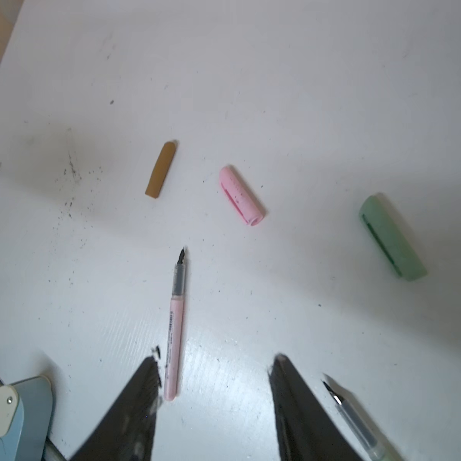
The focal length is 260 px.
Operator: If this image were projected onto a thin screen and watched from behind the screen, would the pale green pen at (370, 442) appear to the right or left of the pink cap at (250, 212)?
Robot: Left
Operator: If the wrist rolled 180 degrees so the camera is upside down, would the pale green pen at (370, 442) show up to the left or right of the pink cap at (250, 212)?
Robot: Left
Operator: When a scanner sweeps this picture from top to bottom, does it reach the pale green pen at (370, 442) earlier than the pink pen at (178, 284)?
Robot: No
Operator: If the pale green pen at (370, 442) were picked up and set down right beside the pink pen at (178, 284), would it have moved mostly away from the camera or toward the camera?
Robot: Away from the camera
